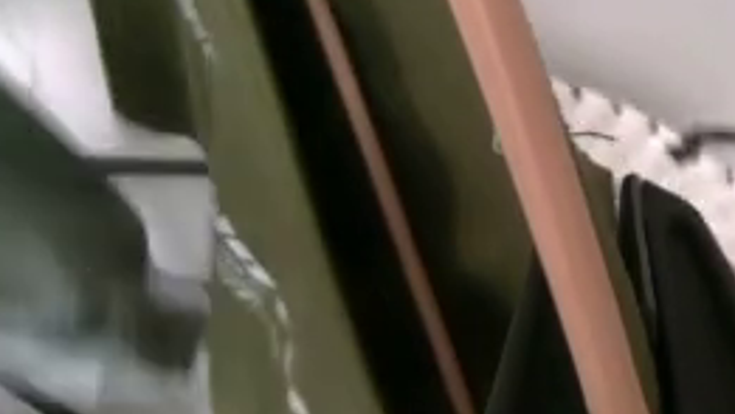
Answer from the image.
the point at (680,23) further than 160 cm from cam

no

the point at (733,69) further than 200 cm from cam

no

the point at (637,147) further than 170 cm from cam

no

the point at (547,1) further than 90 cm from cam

yes

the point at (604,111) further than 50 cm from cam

yes

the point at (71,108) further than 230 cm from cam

no

